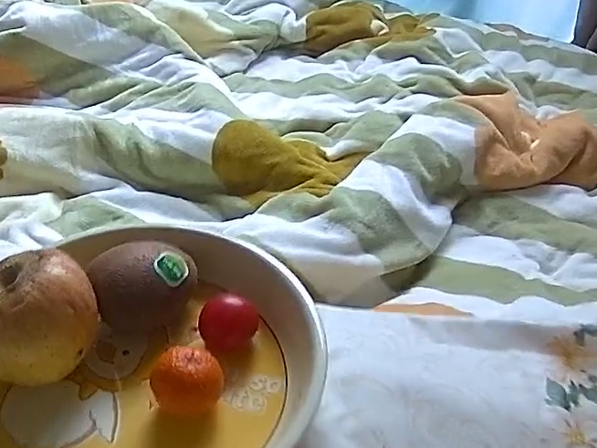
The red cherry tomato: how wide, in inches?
Best guess: 1.2 inches.
